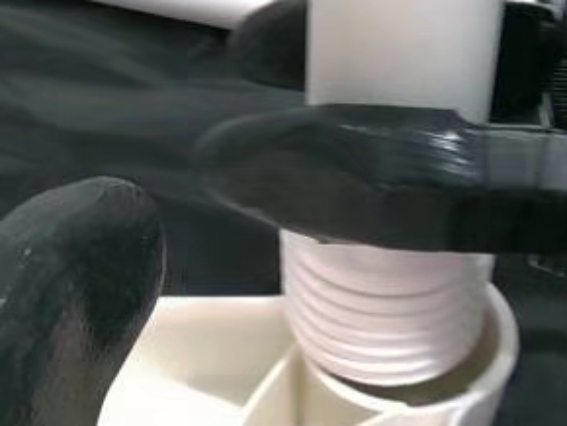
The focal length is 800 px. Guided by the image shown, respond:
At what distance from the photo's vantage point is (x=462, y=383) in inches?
7.19

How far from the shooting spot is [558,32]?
0.524 ft

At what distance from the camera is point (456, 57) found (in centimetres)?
13.3

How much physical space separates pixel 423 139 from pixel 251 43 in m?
0.086

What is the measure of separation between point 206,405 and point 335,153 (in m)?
0.104

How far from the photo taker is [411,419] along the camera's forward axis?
0.577ft

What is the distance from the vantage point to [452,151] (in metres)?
0.120

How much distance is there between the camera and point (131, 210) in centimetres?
9.4

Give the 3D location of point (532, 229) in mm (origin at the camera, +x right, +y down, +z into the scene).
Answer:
(38, 3, 123)

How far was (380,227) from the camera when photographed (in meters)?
0.125

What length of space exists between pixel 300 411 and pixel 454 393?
0.123 feet

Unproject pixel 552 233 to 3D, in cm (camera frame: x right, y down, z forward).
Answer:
(4.2, 0.3, 12.3)

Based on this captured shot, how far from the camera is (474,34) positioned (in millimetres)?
132

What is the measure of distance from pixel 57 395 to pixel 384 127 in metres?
0.069

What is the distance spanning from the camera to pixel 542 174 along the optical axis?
0.120 m

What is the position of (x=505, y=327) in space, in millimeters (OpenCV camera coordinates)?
(51, 27, 186)
